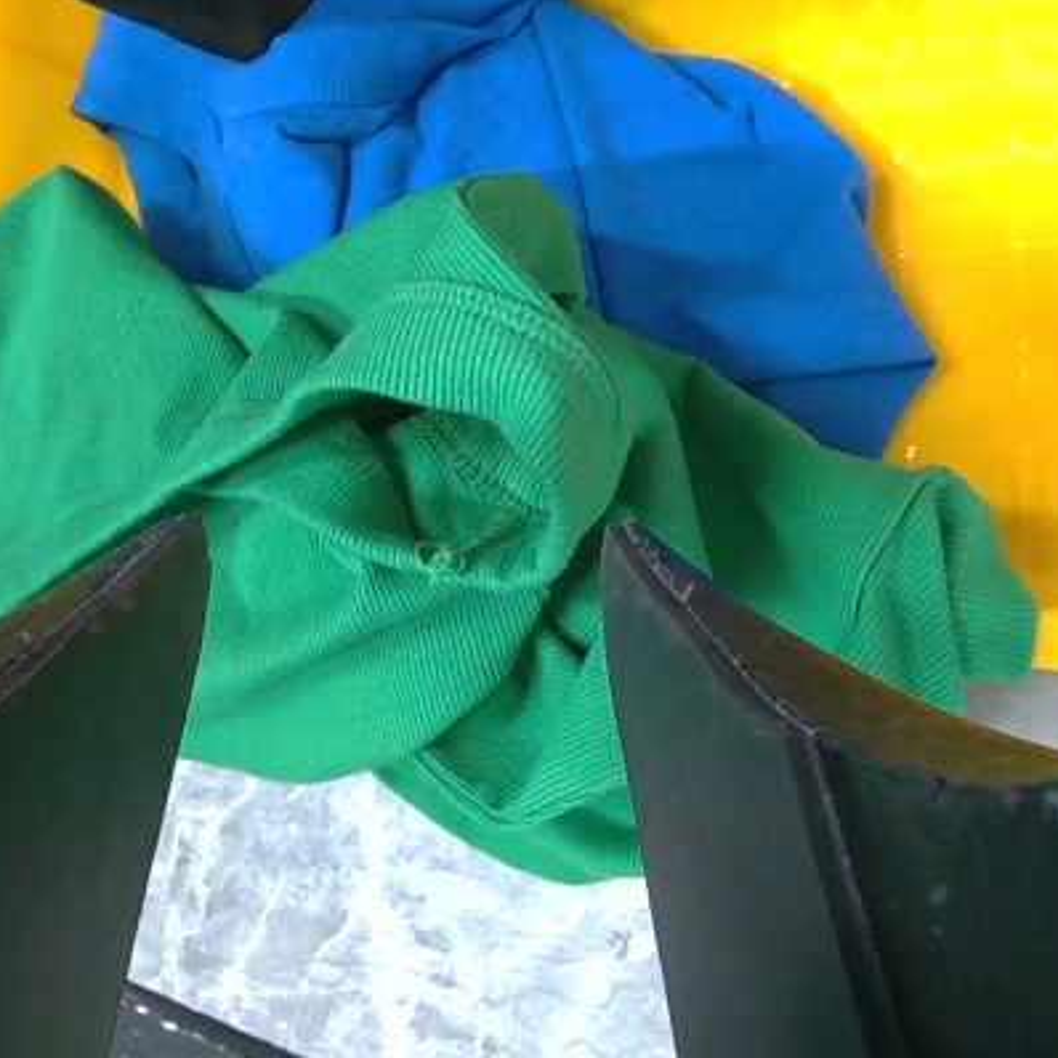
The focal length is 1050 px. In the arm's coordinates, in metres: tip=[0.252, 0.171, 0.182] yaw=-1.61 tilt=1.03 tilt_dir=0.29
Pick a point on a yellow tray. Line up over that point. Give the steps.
Yellow tray: at (1056, 182)
Where the gripper would land: (537, 533)
Offset right in the picture ≈ 0.091 m
Offset up in the picture ≈ 0.087 m
Picture right, in the arm's axes = (cos(yaw), sin(yaw)) = (cos(-1.61), sin(-1.61)) = (-0.039, -0.999)
Picture up, in the arm's axes = (-sin(yaw), cos(yaw)) = (0.999, -0.039)
Move = offset right · picture right + offset up · picture up = 0.091 · (-0.039, -0.999) + 0.087 · (0.999, -0.039) = (0.083, -0.094) m
Goal = tip + move = (0.252, 0.171) + (0.083, -0.094) = (0.335, 0.077) m
Length of the move = √(0.083² + (-0.094)²) = 0.125 m
Lined up before moving (within 0.02 m)? 0.125 ≥ 0.02, so no
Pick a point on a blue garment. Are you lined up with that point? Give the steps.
Blue garment: at (628, 126)
Where the gripper would land: (537, 533)
Offset right in the picture ≈ -0.015 m (measured parallel to the ground, though from here the point appears right of the landing spot)
Offset up in the picture ≈ 0.110 m
Picture right, in the arm's axes = (cos(yaw), sin(yaw)) = (cos(-1.61), sin(-1.61)) = (-0.039, -0.999)
Picture up, in the arm's axes = (-sin(yaw), cos(yaw)) = (0.999, -0.039)
Move = offset right · picture right + offset up · picture up = -0.015 · (-0.039, -0.999) + 0.110 · (0.999, -0.039) = (0.110, 0.011) m
Goal = tip + move = (0.252, 0.171) + (0.110, 0.011) = (0.362, 0.182) m
Length of the move = √(0.110² + 0.011²) = 0.111 m
Lined up (within 0.02 m)? 0.111 ≥ 0.02, so no
